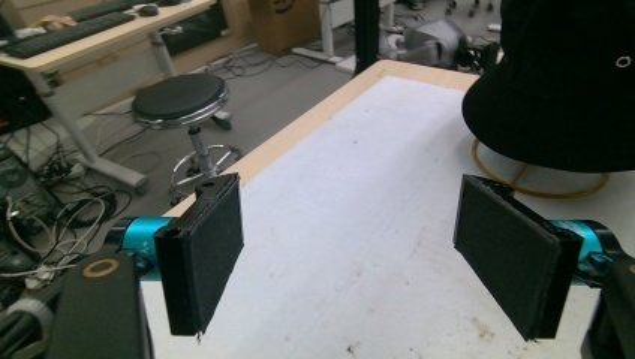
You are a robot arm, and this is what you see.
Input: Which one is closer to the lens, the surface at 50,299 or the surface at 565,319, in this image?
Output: The surface at 50,299.
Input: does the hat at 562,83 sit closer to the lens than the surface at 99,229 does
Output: Yep.
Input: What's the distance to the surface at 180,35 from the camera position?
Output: 94.1 inches.
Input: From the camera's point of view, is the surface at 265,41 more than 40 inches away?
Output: Yep.
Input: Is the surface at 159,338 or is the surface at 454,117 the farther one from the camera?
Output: The surface at 454,117.
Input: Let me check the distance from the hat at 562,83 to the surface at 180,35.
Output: 102.9 inches.
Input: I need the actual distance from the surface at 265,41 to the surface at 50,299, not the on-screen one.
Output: 108.8 inches.
